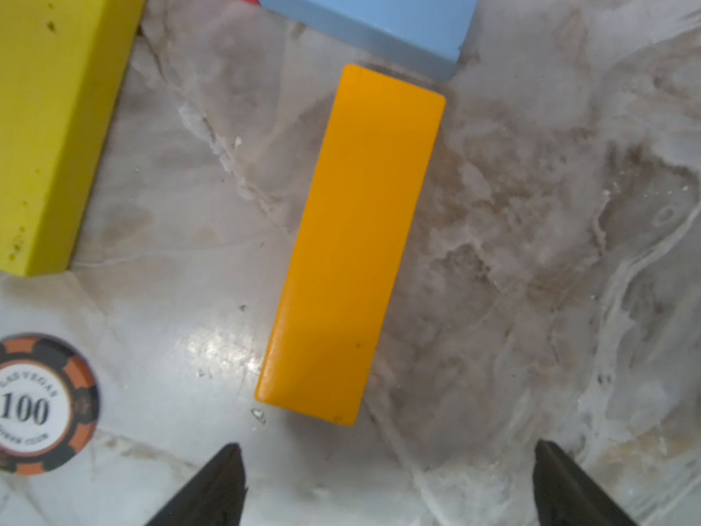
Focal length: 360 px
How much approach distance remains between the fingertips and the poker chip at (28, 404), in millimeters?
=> Close to 16 millimeters.
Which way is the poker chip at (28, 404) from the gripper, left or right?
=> left
